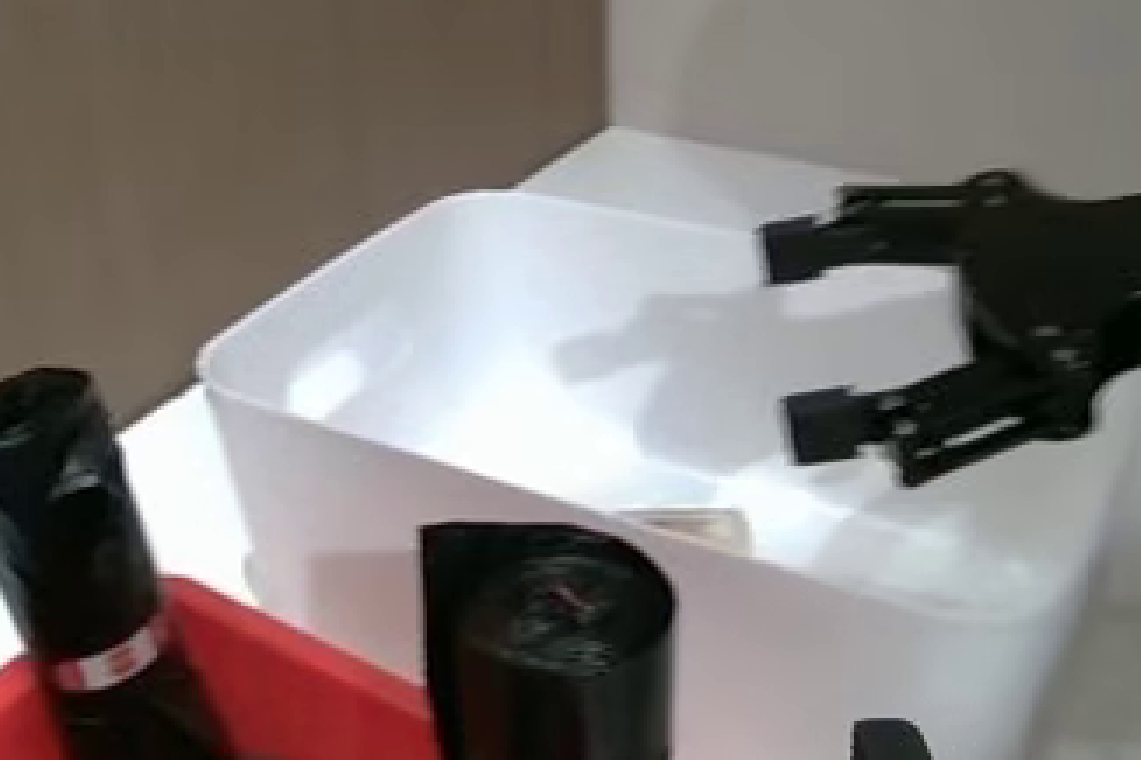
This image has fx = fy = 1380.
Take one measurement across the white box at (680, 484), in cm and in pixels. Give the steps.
Actual span ~ 29.6 cm
Endpoints: (255, 314), (1064, 638)
Apparent span = sqrt((1064 - 255)**2 + (638 - 314)**2) = 871 px
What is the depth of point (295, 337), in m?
0.530
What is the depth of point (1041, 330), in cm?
34.0
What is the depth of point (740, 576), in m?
0.383
